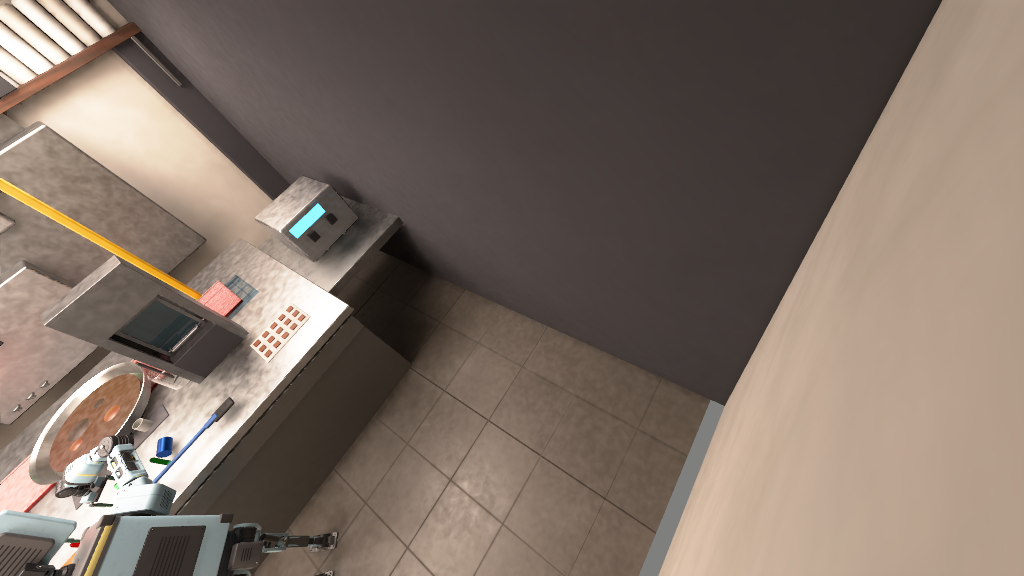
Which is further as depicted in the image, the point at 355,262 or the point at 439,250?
the point at 439,250

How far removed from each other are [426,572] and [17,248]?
3.493 metres

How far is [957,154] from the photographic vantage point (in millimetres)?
280

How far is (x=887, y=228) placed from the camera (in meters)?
0.382

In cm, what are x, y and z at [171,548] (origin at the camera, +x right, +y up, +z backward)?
(-142.3, -108.9, -154.9)

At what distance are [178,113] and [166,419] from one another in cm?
258.4

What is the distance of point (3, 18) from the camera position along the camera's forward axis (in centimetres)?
235.6

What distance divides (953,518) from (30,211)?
4235 millimetres

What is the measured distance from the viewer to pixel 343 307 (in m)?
2.365

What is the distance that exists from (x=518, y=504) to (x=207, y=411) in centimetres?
194.2

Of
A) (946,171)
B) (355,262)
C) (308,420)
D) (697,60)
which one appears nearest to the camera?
(946,171)

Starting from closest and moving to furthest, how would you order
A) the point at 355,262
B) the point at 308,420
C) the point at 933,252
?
the point at 933,252
the point at 308,420
the point at 355,262

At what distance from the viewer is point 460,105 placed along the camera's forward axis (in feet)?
4.738

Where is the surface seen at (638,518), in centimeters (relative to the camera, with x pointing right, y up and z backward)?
(70.6, -128.7, -206.9)

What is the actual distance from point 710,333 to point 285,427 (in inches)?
98.66

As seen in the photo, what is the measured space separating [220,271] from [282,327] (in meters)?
1.142

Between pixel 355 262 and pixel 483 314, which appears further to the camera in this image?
pixel 483 314

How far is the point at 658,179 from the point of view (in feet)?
3.912

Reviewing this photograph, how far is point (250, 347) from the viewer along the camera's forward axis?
240.5cm

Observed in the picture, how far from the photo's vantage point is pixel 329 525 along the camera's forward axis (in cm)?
253.8

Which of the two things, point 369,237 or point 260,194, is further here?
point 260,194

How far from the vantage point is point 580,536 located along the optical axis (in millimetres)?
2099

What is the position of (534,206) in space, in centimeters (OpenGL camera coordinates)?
(10.4, 37.6, -170.8)
